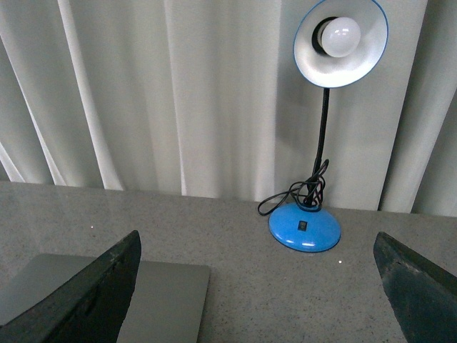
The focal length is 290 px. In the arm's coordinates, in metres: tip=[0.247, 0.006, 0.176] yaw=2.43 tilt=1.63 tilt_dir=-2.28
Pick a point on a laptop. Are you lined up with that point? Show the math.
Laptop: pixel (168, 301)
Spot straight below the gripper: below the picture
Offset right in the picture: about -0.101 m
Offset up in the picture: about 0.202 m
Picture right, in the arm's axes = (cos(yaw), sin(yaw)) = (cos(2.43), sin(2.43)) = (-0.757, 0.653)
Picture up, in the arm's axes = (-sin(yaw), cos(yaw)) = (-0.653, -0.757)
Move = offset right * picture right + offset up * picture up = -0.101 * (-0.757, 0.653) + 0.202 * (-0.653, -0.757) = (-0.055, -0.219) m
Goal = tip + move = (0.247, 0.006) + (-0.055, -0.219) = (0.192, -0.213) m
Distance to move = sqrt((-0.055)^2 + (-0.219)^2) = 0.226 m
Lined up (within 0.02 m)? 0.226 >= 0.02, so no
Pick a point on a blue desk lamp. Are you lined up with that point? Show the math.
Blue desk lamp: pixel (305, 229)
Spot straight below the gripper: below the picture
Offset right in the picture: about 0.124 m
Offset up in the picture: about 0.337 m
Picture right, in the arm's axes = (cos(yaw), sin(yaw)) = (cos(2.43), sin(2.43)) = (-0.757, 0.653)
Picture up, in the arm's axes = (-sin(yaw), cos(yaw)) = (-0.653, -0.757)
Move = offset right * picture right + offset up * picture up = 0.124 * (-0.757, 0.653) + 0.337 * (-0.653, -0.757) = (-0.314, -0.174) m
Goal = tip + move = (0.247, 0.006) + (-0.314, -0.174) = (-0.067, -0.168) m
Distance to move = sqrt((-0.314)^2 + (-0.174)^2) = 0.359 m
Lined up (within 0.02 m)? 0.359 >= 0.02, so no
